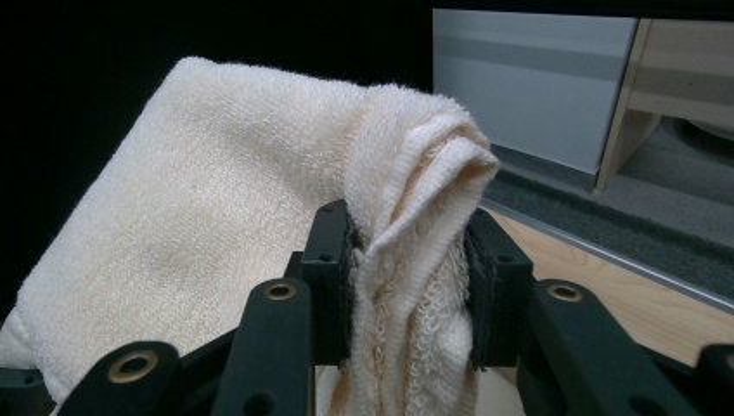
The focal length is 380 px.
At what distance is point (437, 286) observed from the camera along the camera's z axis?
8.4 cm

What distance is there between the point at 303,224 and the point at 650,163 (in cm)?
172.3

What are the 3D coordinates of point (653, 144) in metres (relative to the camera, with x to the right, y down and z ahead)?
(1.172, -0.256, 1.523)

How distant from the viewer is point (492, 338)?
7.7cm

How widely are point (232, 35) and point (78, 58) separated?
313 mm

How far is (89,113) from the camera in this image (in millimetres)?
705

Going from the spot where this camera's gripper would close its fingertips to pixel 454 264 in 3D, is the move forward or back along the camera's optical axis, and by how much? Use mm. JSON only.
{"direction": "back", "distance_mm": 26}

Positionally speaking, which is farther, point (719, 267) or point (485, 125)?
point (485, 125)

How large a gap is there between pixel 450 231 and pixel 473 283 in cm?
1.2

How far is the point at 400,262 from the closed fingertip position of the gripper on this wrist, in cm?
2.8

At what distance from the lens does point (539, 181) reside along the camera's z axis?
1447 millimetres

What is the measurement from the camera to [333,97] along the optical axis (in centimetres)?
11.4

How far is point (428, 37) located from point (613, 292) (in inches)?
43.64

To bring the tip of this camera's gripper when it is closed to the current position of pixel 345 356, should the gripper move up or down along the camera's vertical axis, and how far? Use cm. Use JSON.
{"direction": "down", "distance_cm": 2.6}

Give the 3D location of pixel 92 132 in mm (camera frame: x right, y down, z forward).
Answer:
(-529, -145, 721)

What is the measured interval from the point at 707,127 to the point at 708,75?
57.2cm

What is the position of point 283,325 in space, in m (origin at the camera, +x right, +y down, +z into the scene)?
(-0.013, 0.019, 0.061)

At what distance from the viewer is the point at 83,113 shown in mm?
699

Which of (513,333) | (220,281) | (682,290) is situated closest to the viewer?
(513,333)

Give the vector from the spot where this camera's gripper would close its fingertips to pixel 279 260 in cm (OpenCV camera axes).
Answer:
(-3.7, 1.1, 0.9)

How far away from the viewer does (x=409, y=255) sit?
0.085 m

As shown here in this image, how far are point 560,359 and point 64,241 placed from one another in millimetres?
190

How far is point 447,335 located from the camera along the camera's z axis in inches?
3.23

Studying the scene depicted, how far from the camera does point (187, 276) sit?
0.134 metres

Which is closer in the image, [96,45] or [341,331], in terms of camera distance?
[341,331]

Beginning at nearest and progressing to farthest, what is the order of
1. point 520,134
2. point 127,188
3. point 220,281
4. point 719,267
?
1. point 220,281
2. point 127,188
3. point 719,267
4. point 520,134

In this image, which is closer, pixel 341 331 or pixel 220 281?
pixel 341 331
